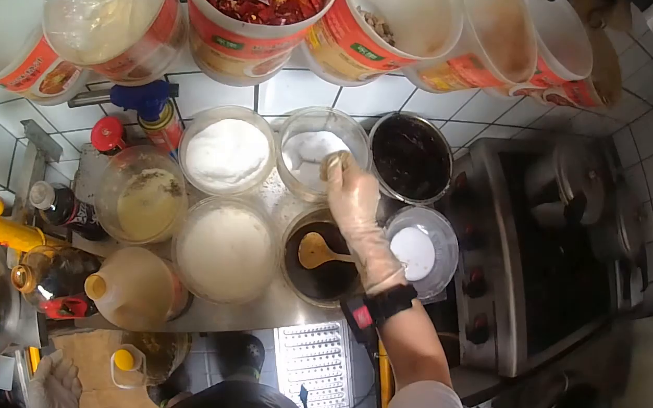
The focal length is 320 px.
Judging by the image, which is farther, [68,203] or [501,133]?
[501,133]

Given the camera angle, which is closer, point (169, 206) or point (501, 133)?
point (169, 206)

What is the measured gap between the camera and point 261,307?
3.294 feet

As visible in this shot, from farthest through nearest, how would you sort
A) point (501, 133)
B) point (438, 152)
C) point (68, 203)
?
point (501, 133), point (438, 152), point (68, 203)

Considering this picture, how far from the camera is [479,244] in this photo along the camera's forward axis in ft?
2.874

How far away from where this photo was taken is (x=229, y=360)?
1185 mm

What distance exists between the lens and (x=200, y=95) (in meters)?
0.594

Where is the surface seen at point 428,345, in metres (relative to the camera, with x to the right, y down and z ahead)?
(0.132, 0.180, 0.366)

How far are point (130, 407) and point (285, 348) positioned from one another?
0.758 metres

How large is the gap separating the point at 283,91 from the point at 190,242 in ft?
1.172

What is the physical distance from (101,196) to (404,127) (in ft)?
2.076

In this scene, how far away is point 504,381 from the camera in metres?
0.689

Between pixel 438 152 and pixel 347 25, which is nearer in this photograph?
pixel 347 25

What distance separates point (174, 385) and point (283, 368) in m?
0.504

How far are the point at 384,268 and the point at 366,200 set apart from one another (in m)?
0.096

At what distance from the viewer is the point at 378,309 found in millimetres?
409

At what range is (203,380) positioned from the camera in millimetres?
1147

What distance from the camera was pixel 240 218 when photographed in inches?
21.76

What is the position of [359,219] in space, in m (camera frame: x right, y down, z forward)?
(0.045, 0.022, 0.434)

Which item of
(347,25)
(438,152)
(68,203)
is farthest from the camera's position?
(438,152)

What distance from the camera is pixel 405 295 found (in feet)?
1.350

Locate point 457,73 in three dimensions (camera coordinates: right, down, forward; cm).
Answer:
(14.2, -13.7, 30.2)

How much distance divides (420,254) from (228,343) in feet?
3.080
